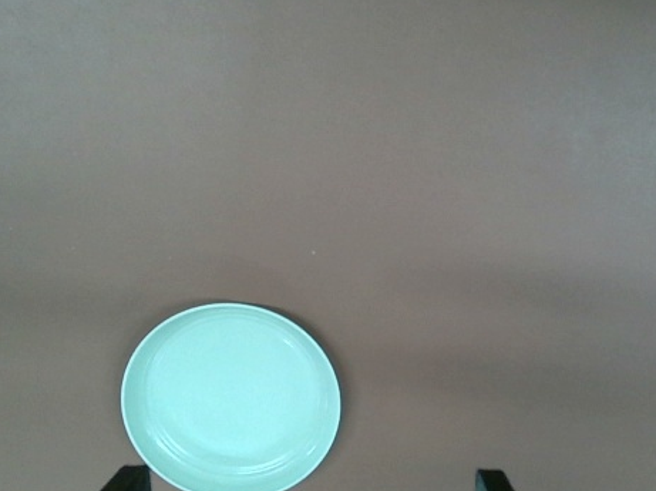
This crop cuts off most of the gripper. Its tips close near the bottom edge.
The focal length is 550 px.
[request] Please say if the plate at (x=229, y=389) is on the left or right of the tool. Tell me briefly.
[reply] Left.
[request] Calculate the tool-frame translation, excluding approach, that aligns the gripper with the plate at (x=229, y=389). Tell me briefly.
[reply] You'd move 10.4 cm to the left and 8.3 cm down.
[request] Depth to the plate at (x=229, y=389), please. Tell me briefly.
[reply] I'd say 52.0 cm.
